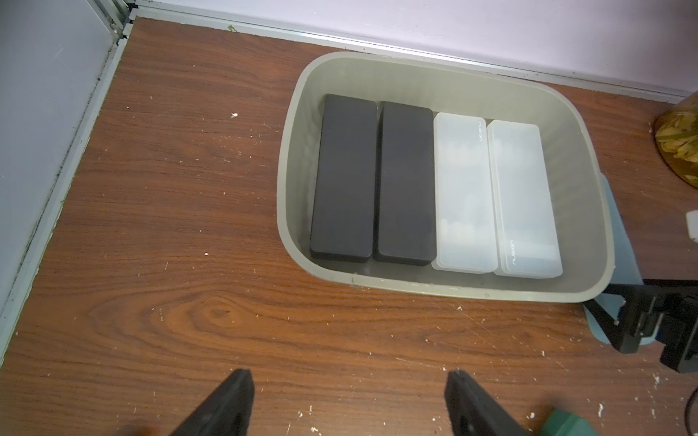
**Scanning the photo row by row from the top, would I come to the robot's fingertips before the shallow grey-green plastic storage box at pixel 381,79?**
no

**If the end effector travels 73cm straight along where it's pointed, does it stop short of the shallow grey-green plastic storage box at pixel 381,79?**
no

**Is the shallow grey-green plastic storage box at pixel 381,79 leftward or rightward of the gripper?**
right

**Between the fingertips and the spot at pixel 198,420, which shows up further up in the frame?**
the fingertips

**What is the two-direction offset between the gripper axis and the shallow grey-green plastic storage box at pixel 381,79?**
right: 4.2cm, up: 10.7cm

